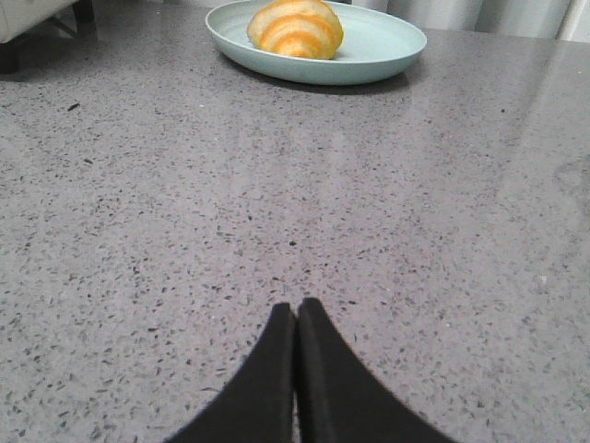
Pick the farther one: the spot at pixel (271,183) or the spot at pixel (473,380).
the spot at pixel (271,183)
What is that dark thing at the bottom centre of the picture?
It is the dark, pointed gripper of the robot or hand-held tool holding the camera.
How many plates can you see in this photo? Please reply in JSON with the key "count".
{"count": 1}
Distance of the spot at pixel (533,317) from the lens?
19.3 cm
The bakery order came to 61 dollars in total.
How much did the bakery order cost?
61 dollars
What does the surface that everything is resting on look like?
It is a smooth, pinkish-grey speckled surface that looks like a stone countertop.
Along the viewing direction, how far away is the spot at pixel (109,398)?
14.8 cm
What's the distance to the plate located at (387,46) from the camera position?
45.1 cm
